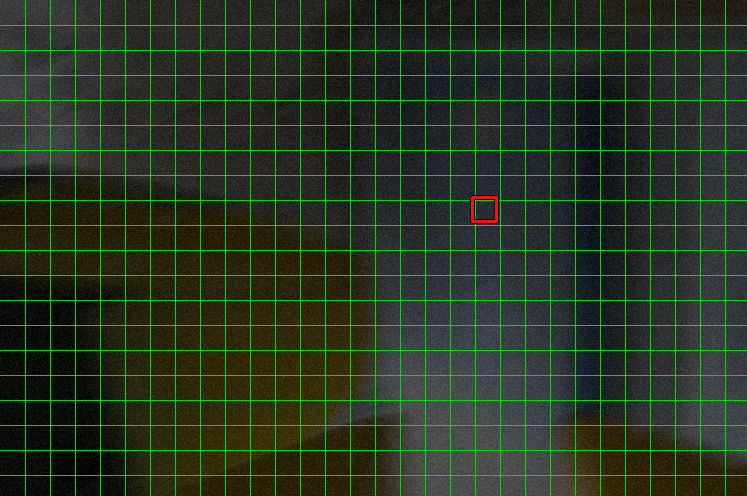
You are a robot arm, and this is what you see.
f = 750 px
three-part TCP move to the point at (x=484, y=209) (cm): right: 0.2, up: 0.2, forward: 6.1
